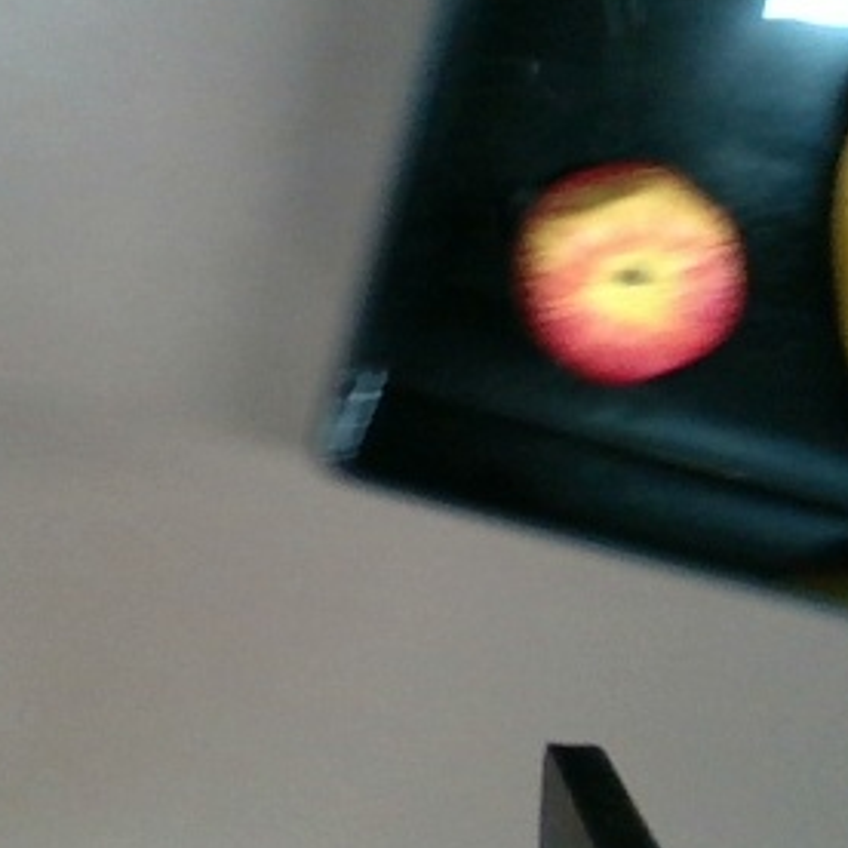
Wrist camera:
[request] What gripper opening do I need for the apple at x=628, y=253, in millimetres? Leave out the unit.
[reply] 71
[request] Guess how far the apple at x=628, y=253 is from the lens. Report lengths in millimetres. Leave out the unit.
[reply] 378
